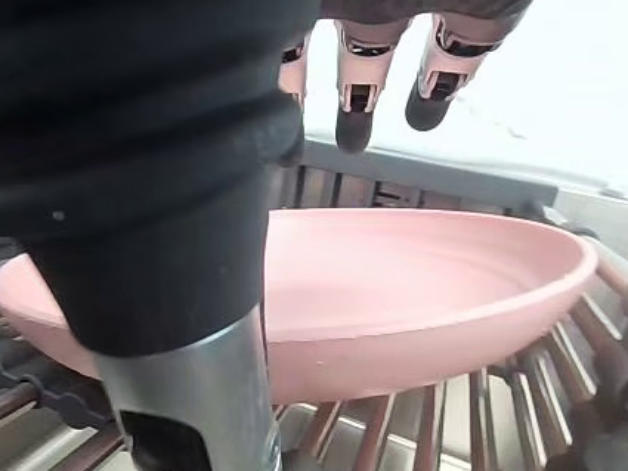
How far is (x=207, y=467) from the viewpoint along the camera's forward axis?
0.064m

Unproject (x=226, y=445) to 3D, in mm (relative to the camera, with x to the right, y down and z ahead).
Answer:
(-13, 32, 64)

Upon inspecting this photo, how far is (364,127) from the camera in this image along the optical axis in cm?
20.5

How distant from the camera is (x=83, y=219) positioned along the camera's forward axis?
47 millimetres

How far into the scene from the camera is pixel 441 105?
0.574ft

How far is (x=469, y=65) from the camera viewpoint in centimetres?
14.3

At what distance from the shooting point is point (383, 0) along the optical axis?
0.084 meters

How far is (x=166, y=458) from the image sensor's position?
63 millimetres

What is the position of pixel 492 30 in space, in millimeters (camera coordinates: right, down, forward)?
(41, -47, 113)

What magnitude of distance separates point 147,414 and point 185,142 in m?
0.038

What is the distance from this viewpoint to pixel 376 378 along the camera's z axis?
0.088 metres

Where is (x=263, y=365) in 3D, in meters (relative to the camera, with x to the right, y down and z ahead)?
(-0.008, 0.021, 0.069)

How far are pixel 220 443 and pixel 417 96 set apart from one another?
0.476ft

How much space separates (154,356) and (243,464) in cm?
2.5

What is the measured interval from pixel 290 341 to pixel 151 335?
0.026 m

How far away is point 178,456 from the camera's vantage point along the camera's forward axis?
6.2 centimetres

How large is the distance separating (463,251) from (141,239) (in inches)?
7.08
